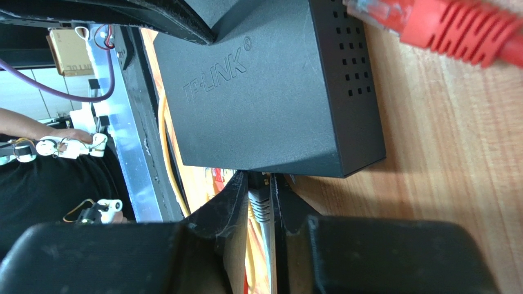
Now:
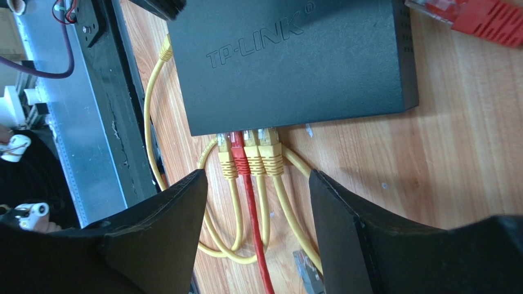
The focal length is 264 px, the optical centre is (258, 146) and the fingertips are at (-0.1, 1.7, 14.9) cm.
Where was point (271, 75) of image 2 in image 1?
[227, 115]
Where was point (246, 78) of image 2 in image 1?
[210, 116]
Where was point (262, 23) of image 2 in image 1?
[215, 57]
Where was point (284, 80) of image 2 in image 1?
[239, 123]
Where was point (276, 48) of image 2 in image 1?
[228, 86]
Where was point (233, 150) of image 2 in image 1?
[217, 183]
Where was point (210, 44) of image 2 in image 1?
[184, 76]
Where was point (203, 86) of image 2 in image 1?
[184, 118]
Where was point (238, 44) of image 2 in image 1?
[202, 78]
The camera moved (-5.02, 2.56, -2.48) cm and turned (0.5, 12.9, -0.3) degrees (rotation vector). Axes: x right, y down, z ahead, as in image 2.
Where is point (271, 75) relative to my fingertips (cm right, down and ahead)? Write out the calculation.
In image 1: (227, 115)
Lens distortion: small
Corrected for the turn = (227, 115) rotated by (-0.5, -12.9, 0.3) degrees = (164, 115)
Disparity in x = 164 − 271 = -107 px
Pixels from centre = 164 − 258 = -94 px
Depth = (focal length × move right − pixels from centre × move ahead) / disparity = (264 × (-5.02) − (-94) × (-2.48)) / (-107) = (-1325.28 − 233.12) / (-107) = -1558.4 / (-107) = 14.6 cm
Right of the camera = (x − centre x) × depth / focal length = (271 − 258) × 14.6 / 264 = 0.7 cm
Down from the camera = (y − centre y) × depth / focal length = (75 − 146) × 14.6 / 264 = -3.9 cm
From the fingertips = (right, down, depth) − fingertips = (0.7, -3.9, 14.6) − (-0.1, 1.7, 14.9) = (0.8, -5.6, -0.3) cm
Between the fingers? no
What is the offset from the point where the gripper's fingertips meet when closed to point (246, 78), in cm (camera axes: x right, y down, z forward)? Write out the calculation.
In image 1: (210, 116)
Lens distortion: small
Corrected for the turn = (210, 116) rotated by (-0.5, -12.9, 0.3) degrees = (145, 116)
Disparity in x = 145 − 246 = -101 px
Pixels from centre = 145 − 258 = -113 px
Depth = (focal length × move right − pixels from centre × move ahead) / disparity = (264 × (-5.02) − (-113) × (-2.48)) / (-101) = (-1325.28 − 280.24) / (-101) = -1605.52 / (-101) = 15.9 cm
Right of the camera = (x − centre x) × depth / focal length = (246 − 258) × 15.9 / 264 = -0.7 cm
Down from the camera = (y − centre y) × depth / focal length = (78 − 146) × 15.9 / 264 = -4.1 cm
From the fingertips = (right, down, depth) − fingertips = (-0.7, -4.1, 15.9) − (-0.1, 1.7, 14.9) = (-0.6, -5.8, 1.0) cm
Between the fingers? no
